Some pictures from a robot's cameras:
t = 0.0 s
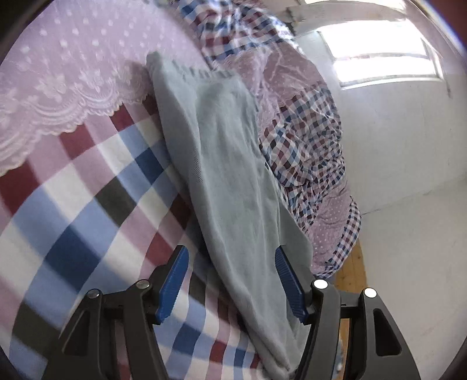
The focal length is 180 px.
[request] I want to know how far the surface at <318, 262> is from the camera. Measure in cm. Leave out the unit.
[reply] 78.7
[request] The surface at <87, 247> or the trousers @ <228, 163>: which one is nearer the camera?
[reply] surface at <87, 247>
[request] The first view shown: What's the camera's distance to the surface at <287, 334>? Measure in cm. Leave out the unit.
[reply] 23.1
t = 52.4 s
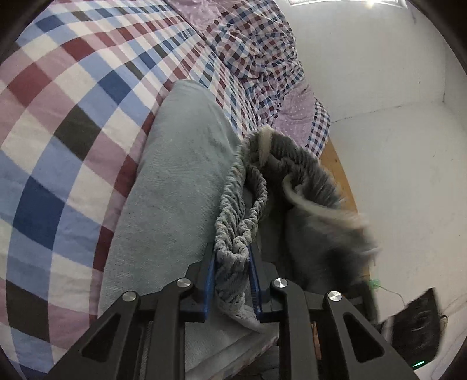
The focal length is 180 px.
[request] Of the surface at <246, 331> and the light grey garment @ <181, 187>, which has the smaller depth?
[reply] light grey garment @ <181, 187>
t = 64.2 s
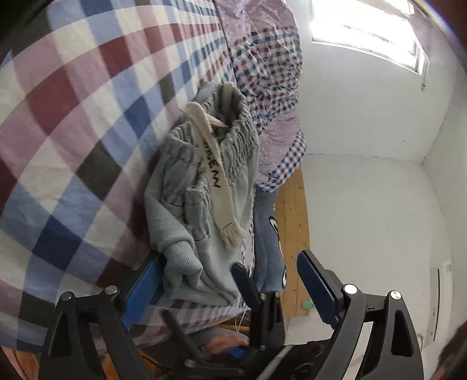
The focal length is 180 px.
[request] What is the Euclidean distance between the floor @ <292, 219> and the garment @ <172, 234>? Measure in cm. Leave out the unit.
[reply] 135.1
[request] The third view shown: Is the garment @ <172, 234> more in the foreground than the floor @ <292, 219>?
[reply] yes
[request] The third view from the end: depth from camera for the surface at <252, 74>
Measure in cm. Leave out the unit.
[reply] 36.6
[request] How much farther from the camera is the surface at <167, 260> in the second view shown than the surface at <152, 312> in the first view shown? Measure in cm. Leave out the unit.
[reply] 3.6
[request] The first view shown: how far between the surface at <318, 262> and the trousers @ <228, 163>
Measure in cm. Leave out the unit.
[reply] 80.5
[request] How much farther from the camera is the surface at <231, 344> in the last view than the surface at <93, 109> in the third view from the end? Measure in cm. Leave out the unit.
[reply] 7.8
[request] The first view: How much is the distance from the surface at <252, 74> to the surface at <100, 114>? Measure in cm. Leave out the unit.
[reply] 40.4
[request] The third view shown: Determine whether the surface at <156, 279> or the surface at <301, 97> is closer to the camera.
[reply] surface at <156, 279>
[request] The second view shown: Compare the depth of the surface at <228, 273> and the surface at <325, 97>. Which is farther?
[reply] surface at <325, 97>
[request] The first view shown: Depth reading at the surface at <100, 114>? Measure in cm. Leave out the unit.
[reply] 9.1
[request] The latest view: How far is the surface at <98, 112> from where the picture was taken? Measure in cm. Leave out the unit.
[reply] 7.0
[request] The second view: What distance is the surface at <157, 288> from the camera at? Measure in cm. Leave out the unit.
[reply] 8.5
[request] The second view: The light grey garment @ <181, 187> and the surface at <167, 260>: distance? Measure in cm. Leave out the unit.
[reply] 4.9
